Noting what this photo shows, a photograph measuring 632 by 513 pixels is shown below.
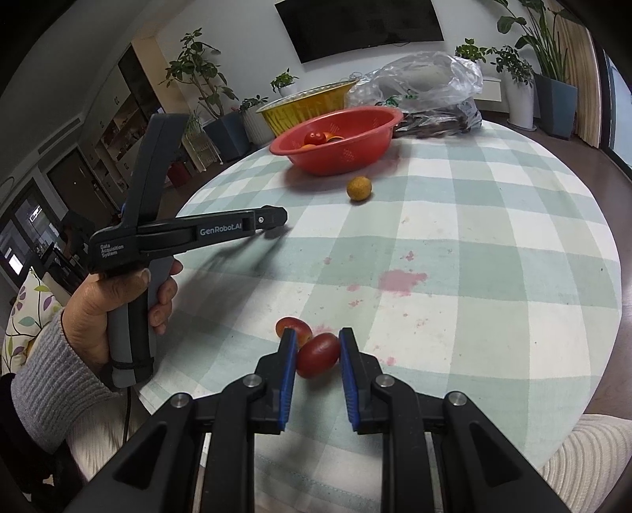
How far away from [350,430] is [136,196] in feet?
0.62

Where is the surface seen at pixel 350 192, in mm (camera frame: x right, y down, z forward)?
(35, -84, 238)

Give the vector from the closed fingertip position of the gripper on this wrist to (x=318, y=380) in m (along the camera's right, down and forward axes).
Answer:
(0.000, 0.027, 0.007)

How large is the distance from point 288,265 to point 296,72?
2.53 meters

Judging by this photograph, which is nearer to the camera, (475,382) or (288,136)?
(475,382)

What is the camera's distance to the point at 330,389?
0.13 m

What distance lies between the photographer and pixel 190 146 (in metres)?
2.46

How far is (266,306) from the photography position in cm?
19.1

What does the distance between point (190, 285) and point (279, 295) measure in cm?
12.5

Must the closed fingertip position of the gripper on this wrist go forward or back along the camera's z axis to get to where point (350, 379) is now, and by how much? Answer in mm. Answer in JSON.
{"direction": "back", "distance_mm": 45}

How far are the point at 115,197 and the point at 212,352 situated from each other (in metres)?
5.52

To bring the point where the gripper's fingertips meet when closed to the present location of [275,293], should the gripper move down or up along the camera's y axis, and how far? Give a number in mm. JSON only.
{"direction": "up", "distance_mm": 21}

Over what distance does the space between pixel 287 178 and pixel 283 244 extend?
0.16 m

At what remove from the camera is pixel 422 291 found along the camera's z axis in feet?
0.51

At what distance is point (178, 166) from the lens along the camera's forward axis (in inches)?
102.51

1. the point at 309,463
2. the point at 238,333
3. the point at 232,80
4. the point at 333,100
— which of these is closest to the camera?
the point at 309,463

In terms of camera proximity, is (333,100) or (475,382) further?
(333,100)

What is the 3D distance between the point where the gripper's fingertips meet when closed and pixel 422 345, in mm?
62

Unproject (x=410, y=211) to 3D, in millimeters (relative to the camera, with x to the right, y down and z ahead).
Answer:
(88, -59, 211)

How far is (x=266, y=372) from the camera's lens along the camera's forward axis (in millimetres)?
86

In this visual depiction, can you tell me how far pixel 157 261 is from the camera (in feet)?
0.52

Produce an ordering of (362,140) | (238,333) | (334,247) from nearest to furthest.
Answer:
(238,333) → (334,247) → (362,140)

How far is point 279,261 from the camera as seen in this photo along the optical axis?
0.22 metres

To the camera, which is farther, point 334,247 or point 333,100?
point 333,100

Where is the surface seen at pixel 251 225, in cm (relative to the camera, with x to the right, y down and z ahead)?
(-4.9, -3.7, 17.5)

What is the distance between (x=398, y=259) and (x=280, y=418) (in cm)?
14.7

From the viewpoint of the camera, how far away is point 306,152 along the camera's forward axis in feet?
0.82
